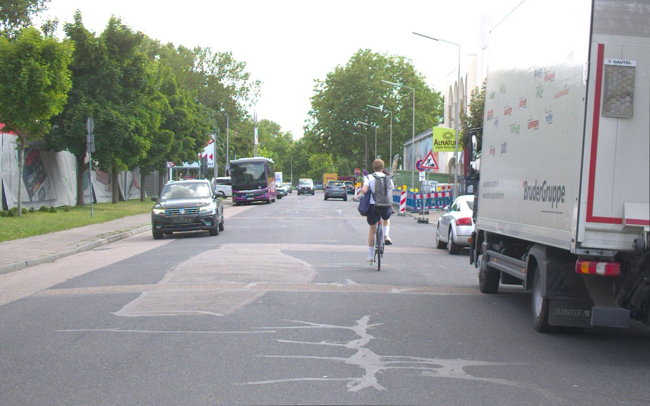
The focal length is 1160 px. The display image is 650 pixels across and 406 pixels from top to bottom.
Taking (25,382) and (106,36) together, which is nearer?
(25,382)

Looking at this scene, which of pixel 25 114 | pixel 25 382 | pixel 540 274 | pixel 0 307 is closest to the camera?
pixel 25 382

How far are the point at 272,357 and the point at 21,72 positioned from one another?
33279mm

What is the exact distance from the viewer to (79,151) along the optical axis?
195 ft

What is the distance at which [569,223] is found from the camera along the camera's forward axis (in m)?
10.3

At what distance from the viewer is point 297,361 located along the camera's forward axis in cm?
954

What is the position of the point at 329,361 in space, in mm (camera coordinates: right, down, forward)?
(60, 1340, 9607)

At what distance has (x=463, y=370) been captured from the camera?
9395 mm

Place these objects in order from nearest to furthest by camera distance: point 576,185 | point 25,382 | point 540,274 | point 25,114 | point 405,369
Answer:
1. point 25,382
2. point 405,369
3. point 576,185
4. point 540,274
5. point 25,114

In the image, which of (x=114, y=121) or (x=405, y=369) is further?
(x=114, y=121)

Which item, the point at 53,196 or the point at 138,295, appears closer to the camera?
the point at 138,295

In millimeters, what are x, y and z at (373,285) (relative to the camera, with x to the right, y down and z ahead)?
(727, 1242, 16679)

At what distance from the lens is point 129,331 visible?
11571mm

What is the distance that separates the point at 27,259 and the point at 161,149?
129 ft

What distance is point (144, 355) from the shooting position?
994 centimetres

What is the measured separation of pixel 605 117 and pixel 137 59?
46.9 meters

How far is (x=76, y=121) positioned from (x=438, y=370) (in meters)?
44.1

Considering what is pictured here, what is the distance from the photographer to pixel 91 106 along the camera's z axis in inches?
2033

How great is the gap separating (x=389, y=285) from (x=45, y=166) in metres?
38.9

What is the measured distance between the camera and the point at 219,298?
14652 mm

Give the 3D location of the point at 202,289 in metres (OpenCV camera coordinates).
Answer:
(-1.63, 1.22, 15.68)

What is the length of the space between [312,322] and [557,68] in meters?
3.62

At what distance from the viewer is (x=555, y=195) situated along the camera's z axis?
10.7m
